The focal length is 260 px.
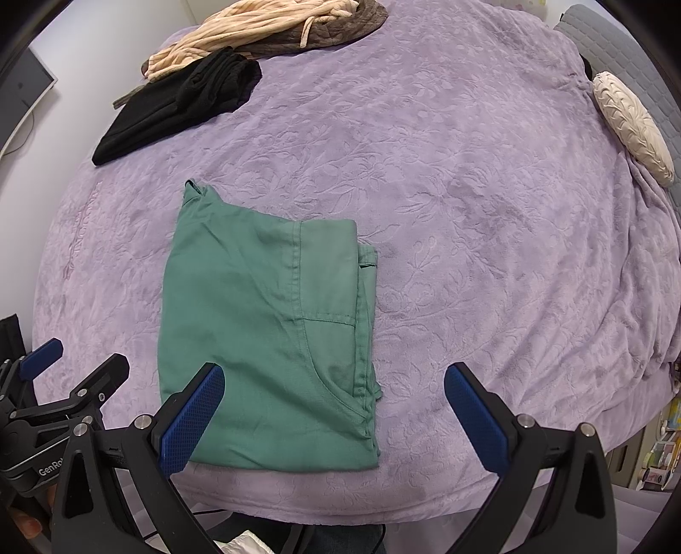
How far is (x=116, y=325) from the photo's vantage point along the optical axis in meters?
0.324

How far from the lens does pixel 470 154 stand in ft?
1.198

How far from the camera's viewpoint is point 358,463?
0.770ft

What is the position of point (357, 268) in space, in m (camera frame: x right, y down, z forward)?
(0.026, -0.024, 0.287)

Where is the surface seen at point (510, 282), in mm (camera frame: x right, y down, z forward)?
(242, -10, 298)

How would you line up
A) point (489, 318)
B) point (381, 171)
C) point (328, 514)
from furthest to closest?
point (381, 171) > point (489, 318) > point (328, 514)

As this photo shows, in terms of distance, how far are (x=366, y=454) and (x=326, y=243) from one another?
0.239 metres

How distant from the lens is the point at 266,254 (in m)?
0.304

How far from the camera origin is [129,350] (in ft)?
1.020

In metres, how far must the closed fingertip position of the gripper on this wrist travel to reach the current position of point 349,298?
0.148

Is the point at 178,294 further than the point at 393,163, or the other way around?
the point at 393,163

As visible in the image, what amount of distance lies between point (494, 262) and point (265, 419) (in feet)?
1.147

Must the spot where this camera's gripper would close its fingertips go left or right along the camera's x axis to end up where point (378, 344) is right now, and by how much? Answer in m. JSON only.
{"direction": "right", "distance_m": 0.051}

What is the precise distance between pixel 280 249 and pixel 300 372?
14.4 centimetres

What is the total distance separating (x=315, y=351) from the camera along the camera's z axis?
0.256 meters

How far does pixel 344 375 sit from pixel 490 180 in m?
0.376

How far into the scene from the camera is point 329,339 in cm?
26.0

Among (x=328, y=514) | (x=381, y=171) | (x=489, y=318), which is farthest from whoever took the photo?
(x=381, y=171)

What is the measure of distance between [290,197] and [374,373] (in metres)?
0.265

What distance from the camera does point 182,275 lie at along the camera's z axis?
0.925ft

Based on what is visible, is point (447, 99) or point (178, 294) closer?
point (178, 294)

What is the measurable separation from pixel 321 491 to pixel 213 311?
0.240 meters

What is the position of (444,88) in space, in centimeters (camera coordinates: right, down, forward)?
(24.5, -44.5, 41.2)

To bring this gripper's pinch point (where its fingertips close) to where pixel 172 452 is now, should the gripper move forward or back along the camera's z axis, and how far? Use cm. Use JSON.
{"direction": "back", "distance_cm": 7.0}

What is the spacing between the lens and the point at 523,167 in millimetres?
348

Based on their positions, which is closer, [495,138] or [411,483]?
[411,483]

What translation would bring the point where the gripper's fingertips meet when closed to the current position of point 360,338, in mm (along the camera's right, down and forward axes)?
(27, 14, 140)
